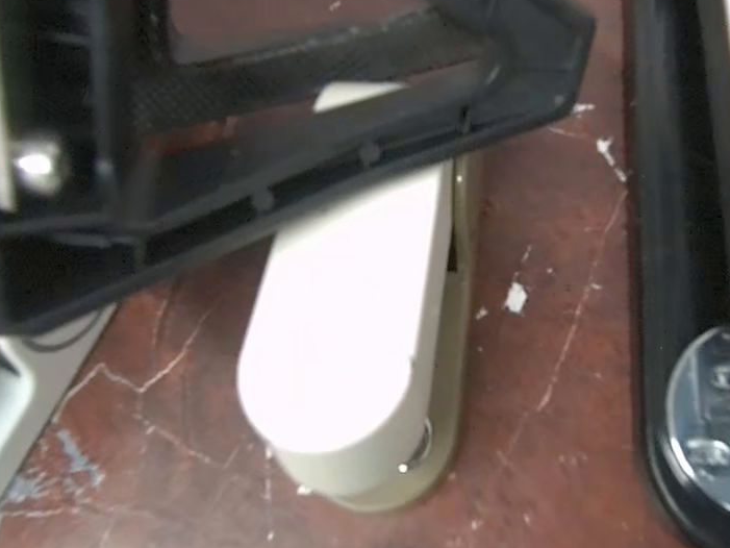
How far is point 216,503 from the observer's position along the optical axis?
128 mm

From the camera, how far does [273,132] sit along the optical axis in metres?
0.095

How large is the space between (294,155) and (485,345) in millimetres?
53

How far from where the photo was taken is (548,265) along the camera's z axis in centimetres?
12.8

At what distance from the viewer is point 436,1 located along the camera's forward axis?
0.086 meters

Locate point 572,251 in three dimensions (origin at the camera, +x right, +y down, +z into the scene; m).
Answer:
(0.039, -0.004, 0.128)

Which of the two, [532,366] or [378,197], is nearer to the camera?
[378,197]

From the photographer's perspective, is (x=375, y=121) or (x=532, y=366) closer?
(x=375, y=121)

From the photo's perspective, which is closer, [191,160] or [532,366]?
[191,160]

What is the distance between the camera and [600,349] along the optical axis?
0.121 m

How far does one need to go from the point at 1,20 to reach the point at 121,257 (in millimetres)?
27

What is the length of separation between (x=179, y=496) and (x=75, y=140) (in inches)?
2.72

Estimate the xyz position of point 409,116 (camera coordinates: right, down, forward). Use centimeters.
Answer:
(0.6, -2.0, 9.3)

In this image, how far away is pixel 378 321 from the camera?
0.300 ft

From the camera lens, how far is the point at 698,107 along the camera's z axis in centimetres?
12.1

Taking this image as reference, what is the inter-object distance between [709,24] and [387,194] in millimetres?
62

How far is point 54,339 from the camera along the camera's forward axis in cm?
13.4

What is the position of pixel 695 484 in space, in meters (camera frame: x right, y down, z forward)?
(0.051, 0.030, 0.103)

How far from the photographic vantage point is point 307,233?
0.327ft

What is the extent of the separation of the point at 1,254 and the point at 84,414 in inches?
2.57
